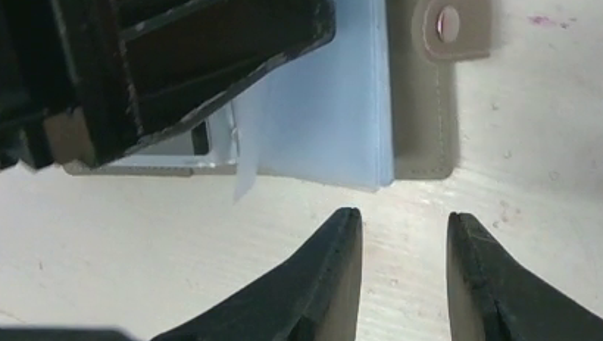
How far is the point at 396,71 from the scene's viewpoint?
0.213m

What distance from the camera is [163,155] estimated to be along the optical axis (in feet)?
0.815

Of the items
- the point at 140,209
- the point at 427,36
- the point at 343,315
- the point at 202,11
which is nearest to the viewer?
the point at 343,315

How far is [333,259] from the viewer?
10.8 centimetres

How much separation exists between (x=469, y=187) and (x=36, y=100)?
0.475 feet

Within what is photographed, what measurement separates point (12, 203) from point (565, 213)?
0.763ft

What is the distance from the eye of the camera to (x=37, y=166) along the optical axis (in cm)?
11.8

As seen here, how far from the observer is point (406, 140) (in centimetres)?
22.0

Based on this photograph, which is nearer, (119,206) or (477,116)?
(477,116)

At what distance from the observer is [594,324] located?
7.7 cm

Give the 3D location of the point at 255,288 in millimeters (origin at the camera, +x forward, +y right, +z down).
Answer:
(99, -6, 18)

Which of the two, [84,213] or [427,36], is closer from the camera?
[427,36]

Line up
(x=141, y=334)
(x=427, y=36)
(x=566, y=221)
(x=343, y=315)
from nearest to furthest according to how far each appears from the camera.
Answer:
(x=343, y=315)
(x=427, y=36)
(x=566, y=221)
(x=141, y=334)

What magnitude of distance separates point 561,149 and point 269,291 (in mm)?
140

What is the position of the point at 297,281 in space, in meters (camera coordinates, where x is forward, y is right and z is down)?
(0.099, 0.000, 0.017)

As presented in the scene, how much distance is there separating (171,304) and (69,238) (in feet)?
0.172

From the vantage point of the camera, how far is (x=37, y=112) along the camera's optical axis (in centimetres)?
11.5

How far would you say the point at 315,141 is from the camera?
0.219 metres

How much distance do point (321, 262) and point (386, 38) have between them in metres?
0.107

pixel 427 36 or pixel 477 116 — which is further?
pixel 477 116

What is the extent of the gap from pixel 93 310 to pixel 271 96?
0.142 meters

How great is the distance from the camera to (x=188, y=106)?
0.145 metres

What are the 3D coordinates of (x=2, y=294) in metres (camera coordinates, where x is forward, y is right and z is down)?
(0.322, -0.135, 0.057)
